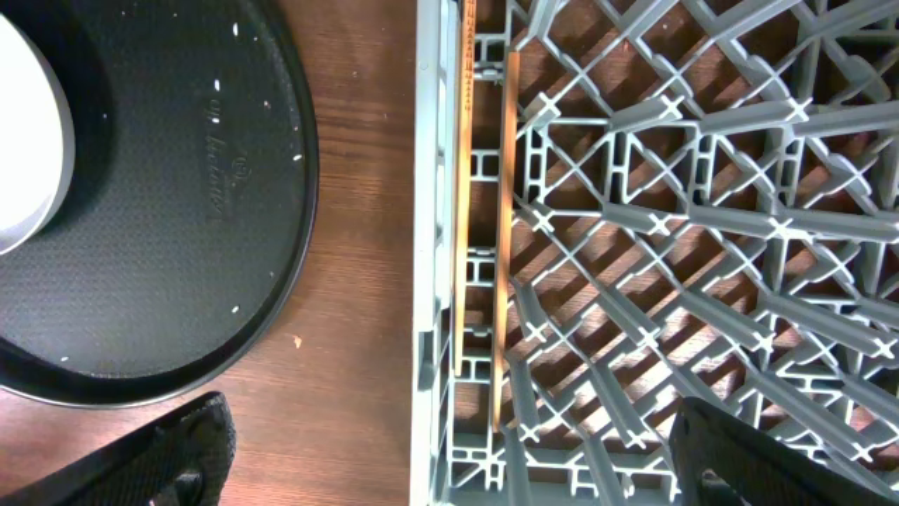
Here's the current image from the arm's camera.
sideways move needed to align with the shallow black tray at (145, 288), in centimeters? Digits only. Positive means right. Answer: -22.3
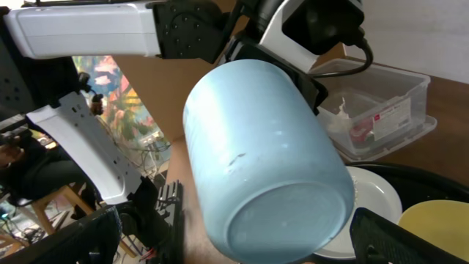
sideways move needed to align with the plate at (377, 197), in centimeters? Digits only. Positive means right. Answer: 24.1
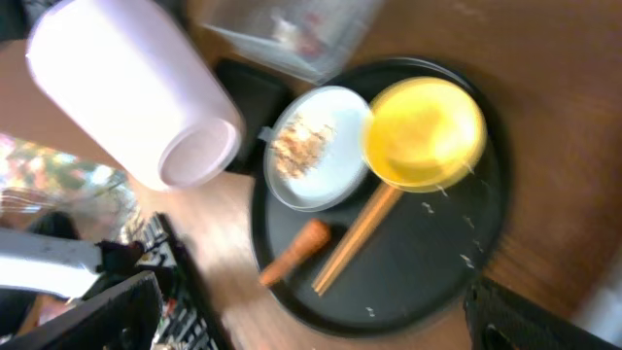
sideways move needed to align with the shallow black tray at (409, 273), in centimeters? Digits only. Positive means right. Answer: 10.9
